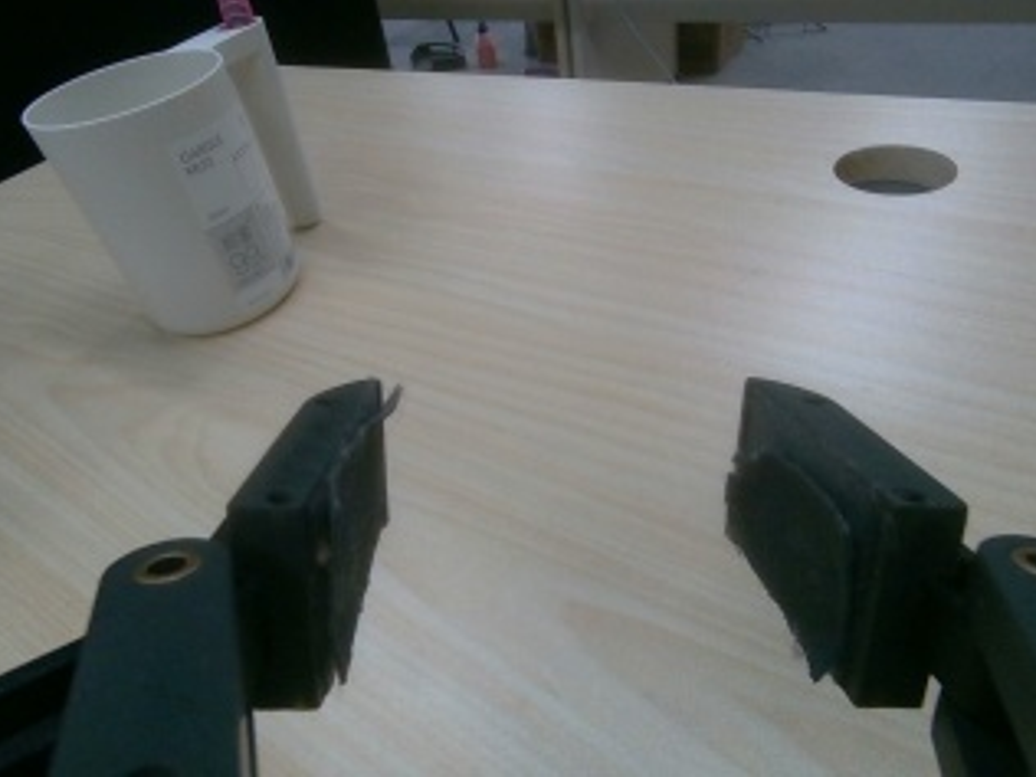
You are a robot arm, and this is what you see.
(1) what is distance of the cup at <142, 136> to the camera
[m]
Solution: 0.248 m
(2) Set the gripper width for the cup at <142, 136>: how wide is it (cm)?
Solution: 7.0 cm
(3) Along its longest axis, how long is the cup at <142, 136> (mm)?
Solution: 117 mm
